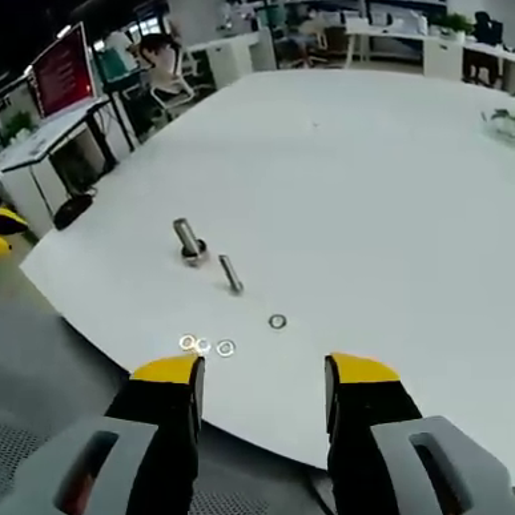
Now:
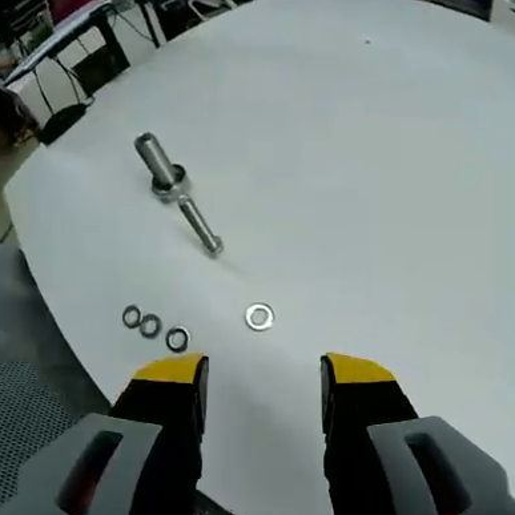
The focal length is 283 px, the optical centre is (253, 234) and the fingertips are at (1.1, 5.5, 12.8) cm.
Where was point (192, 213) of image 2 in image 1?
[227, 266]
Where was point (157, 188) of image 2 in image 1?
[186, 256]
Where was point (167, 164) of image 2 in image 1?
[193, 239]
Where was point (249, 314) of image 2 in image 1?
[270, 322]
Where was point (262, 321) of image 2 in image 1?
[281, 324]
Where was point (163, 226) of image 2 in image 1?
[194, 281]
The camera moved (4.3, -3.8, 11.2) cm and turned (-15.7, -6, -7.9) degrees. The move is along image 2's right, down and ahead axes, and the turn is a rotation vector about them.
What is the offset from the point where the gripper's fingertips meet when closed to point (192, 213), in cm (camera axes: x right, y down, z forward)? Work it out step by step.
In image 1: (227, 266)
Lens distortion: small
With the camera's turn undone = (227, 266) rotated by (15.7, 6, 7.9) degrees = (258, 186)
Parallax in x = 258 - 192 = 66 px
Pixels from centre = 258 - 253 = 5 px
Depth = (focal length · move right - pixels from centre · move ahead) / parallax = (283 · 4.3 - 5 · 11.2) / 66 = (1216.9 - 56) / 66 = 1160.9 / 66 = 17.6 cm
Right of the camera = (x - centre x) · depth / focal length = (192 - 253) · 17.6 / 283 = -3.8 cm
Down from the camera = (y - centre y) · depth / focal length = (213 - 234) · 17.6 / 283 = -1.3 cm
From the fingertips = (right, down, depth) - fingertips = (-3.8, -1.3, 17.6) - (1.1, 5.5, 12.8) = (-4.9, -6.8, 4.8) cm
If I closed now, would that point be between the fingertips? no
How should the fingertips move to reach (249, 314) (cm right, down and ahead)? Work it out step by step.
In image 1: (270, 322)
Lens distortion: small
With the camera's turn undone = (270, 322) rotated by (15.7, 6, 7.9) degrees = (292, 246)
Parallax in y = 246 - 314 = -68 px
Pixels from centre = 246 - 234 = 12 px
Depth = (focal length · move down - pixels from centre · move ahead) / parallax = (283 · (-3.8) - 12 · 11.2) / (-68) = (-1075.4 - 134.4) / (-68) = -1209.8 / (-68) = 17.8 cm
Right of the camera ≈ -0.3 cm
Down from the camera ≈ 5.2 cm
From the fingertips = (right, down, depth) - fingertips = (-0.3, 5.2, 17.8) - (1.1, 5.5, 12.8) = (-1.4, -0.3, 5.0) cm
If I closed now, would that point be between the fingertips? no
